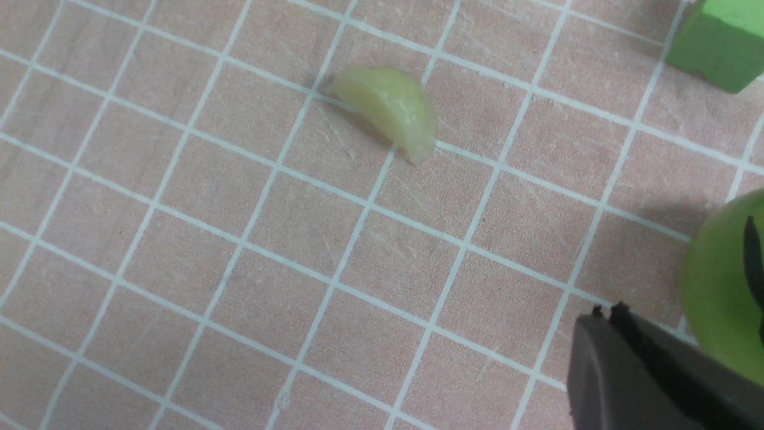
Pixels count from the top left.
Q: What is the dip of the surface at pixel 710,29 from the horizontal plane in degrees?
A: 84
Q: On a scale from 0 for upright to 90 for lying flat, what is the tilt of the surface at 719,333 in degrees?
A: 9
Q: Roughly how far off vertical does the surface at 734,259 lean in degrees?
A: 26
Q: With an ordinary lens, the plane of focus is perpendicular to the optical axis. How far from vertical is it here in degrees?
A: 77
